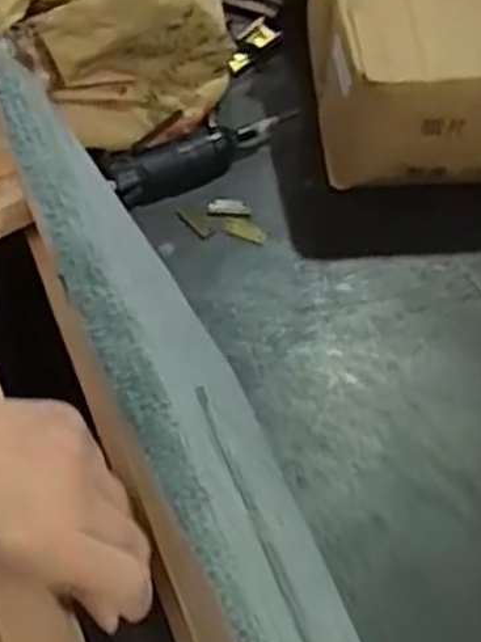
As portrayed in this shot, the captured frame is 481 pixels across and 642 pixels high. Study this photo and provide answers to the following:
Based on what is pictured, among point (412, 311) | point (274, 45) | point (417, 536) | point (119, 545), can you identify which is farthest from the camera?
point (274, 45)

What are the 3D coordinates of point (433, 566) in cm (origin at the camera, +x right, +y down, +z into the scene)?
(19.9, 25.3, 90.1)

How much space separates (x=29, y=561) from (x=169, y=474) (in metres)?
0.068

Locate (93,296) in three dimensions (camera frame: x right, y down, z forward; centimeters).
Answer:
(-6.8, -1.1, 40.7)

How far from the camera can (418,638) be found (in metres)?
0.862

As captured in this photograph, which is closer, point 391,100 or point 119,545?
point 119,545

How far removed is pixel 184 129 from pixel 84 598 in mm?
789

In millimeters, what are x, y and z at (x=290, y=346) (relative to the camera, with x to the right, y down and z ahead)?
(55, 29, 978)

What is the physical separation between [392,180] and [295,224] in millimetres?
124

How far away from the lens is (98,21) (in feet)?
3.008

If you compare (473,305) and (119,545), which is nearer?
(119,545)

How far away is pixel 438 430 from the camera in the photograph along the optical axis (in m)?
0.966

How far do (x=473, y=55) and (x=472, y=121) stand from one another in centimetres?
6.6

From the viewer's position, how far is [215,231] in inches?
41.60

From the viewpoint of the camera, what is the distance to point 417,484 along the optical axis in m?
0.939

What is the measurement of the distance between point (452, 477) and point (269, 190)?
0.400 m

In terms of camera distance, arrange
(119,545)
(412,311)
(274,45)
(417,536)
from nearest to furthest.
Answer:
(119,545) → (417,536) → (412,311) → (274,45)

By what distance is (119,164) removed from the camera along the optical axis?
3.405 feet

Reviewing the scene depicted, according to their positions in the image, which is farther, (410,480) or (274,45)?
(274,45)

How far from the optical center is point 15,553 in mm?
328

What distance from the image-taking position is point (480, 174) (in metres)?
1.058

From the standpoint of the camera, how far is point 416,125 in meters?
0.974

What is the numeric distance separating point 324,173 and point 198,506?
0.772 m
